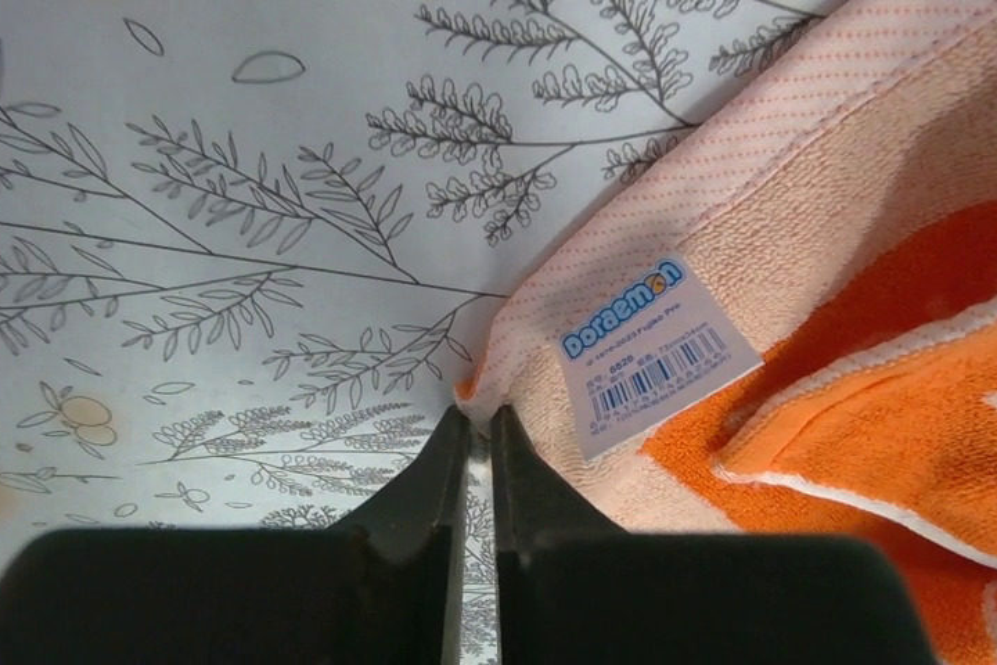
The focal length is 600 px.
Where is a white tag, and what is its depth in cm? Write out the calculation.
Pixel: (658, 349)
Edges: (571, 395), (720, 307)
Span in the image = √((720 - 571)² + (395 - 307)²) = 173 px
Actual span ≈ 3.4 cm
Depth = focal length × actual span / span in the image = 600 × 3.4 / 173 = 11.8 cm
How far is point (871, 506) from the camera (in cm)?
17.3
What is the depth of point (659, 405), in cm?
11.2
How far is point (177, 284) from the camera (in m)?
0.118
